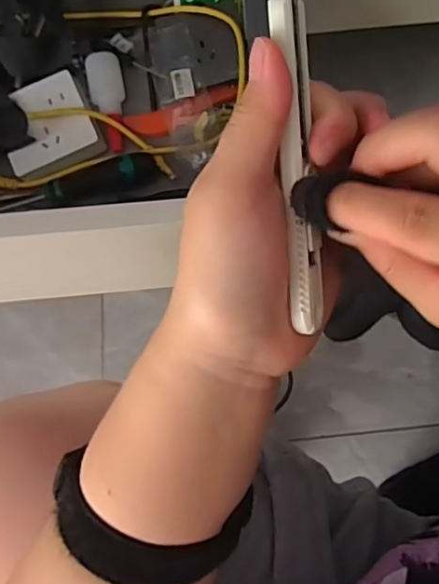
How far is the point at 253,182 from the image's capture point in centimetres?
18.8

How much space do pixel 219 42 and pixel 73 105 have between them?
0.161 meters

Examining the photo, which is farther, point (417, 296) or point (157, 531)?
point (157, 531)

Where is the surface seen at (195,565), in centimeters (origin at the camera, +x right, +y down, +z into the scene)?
(-0.8, 10.8, 24.5)

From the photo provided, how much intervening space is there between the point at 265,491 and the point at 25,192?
0.387 metres

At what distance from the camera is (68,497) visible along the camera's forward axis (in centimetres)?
24.7

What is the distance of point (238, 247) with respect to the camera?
0.189 metres

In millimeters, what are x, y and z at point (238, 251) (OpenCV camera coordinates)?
(7, -14, 189)

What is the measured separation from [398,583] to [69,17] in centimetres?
60.9

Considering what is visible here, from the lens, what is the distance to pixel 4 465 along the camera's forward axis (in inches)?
12.70

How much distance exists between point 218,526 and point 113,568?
4.2 cm

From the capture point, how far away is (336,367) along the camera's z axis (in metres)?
0.790

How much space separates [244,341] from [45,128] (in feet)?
1.472

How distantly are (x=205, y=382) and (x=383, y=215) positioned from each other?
88mm

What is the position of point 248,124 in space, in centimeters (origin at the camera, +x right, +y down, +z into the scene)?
(1.0, -5.6, 18.6)

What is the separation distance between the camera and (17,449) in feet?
1.065

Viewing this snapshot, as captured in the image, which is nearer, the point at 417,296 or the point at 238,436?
the point at 417,296

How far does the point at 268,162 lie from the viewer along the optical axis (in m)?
0.190

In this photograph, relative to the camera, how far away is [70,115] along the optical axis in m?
0.578

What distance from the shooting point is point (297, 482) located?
1.170 ft
